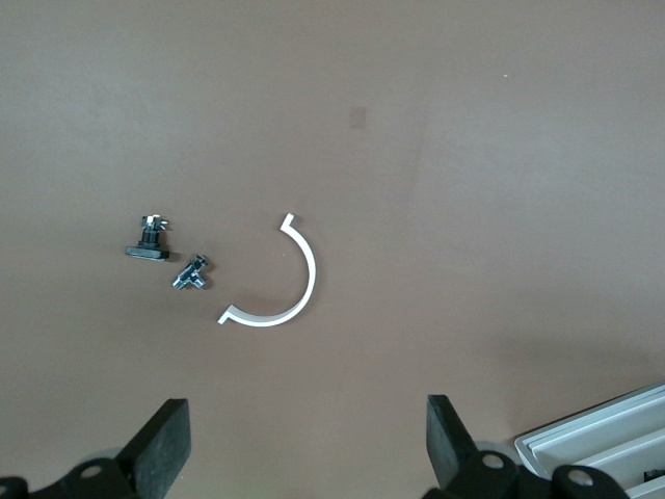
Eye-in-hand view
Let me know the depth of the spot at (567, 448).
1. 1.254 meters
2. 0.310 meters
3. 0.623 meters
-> 3.
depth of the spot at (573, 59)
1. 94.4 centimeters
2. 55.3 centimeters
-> 2.
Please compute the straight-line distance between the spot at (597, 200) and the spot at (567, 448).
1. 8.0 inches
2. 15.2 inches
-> 2.
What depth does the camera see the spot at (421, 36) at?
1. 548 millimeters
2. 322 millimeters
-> 1.
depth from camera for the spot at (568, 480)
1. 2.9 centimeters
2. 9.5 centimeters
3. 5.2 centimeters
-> 2.
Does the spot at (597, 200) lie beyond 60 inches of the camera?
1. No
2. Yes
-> 1.
